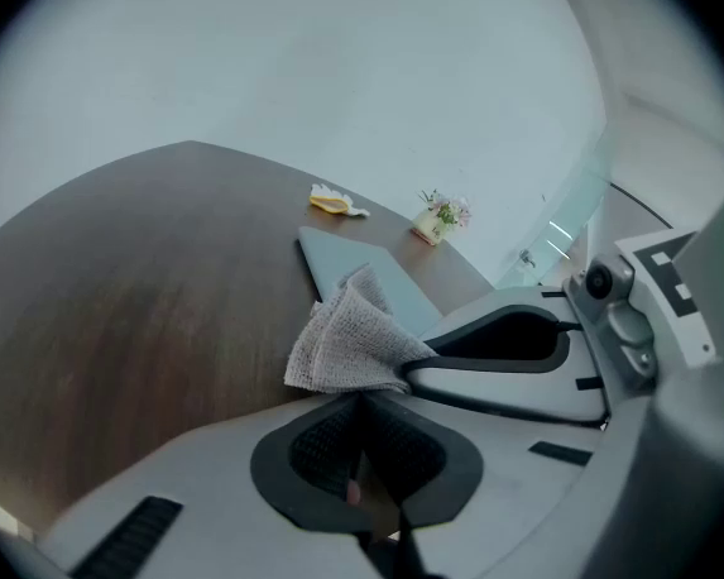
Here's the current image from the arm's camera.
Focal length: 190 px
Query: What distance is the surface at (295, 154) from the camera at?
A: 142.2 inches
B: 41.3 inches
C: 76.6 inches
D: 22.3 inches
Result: D
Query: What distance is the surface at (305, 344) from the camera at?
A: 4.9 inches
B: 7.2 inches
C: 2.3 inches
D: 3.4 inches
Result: D
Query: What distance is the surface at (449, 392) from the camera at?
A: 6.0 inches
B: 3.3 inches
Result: B
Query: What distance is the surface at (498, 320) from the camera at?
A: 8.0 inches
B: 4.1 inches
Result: B
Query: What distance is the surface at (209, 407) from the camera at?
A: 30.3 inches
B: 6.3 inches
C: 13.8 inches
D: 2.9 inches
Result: D
